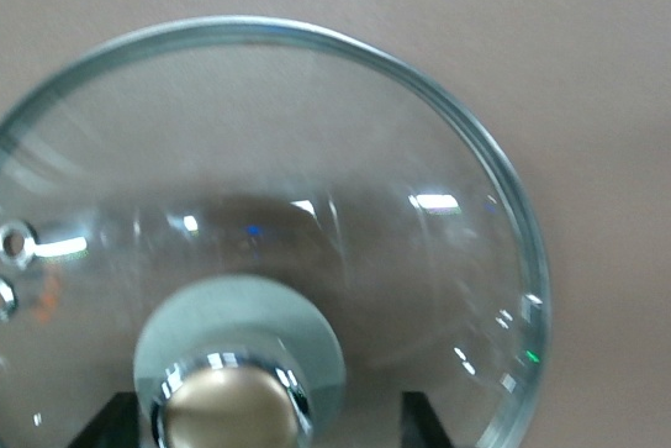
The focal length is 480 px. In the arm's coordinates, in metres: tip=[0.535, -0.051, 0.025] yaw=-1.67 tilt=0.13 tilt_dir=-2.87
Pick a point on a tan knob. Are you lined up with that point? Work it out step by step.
Tan knob: at (233, 421)
Going straight down, the gripper lands at: (271, 405)
Error right in the image ≈ -0.009 m
Error up in the image ≈ 0.013 m, after correcting for the viewing angle (in raw pixels, the point is below the landing spot)
Image right, in the arm's axes = (cos(yaw), sin(yaw)) = (cos(-1.67), sin(-1.67)) = (-0.099, -0.995)
Image up, in the arm's axes = (-sin(yaw), cos(yaw)) = (0.995, -0.099)
Move = error right × image right + error up × image up = -0.009 × (-0.099, -0.995) + 0.013 × (0.995, -0.099) = (0.014, 0.008) m
Goal = tip + move = (0.535, -0.051) + (0.014, 0.008) = (0.549, -0.043) m
Distance to move = √(0.014² + 0.008²) = 0.016 m
Lined up (within 0.02 m)? 0.016 < 0.02, so yes
